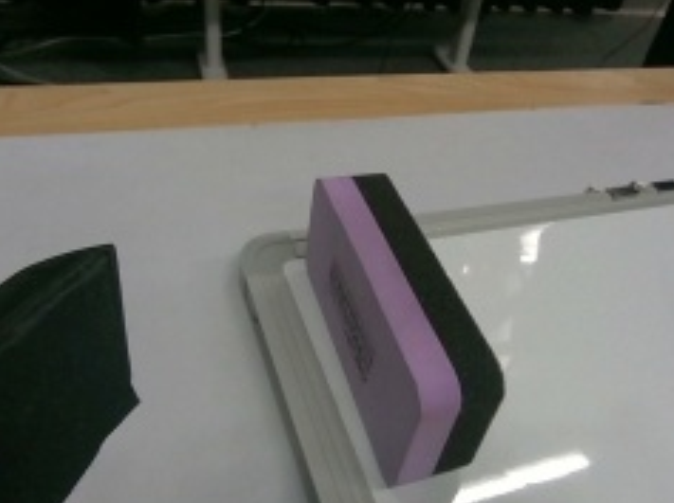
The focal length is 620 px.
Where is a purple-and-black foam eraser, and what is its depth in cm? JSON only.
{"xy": [413, 353], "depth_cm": 17.5}
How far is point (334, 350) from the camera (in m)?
0.237
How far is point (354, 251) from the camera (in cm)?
20.6
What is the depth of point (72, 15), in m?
1.593
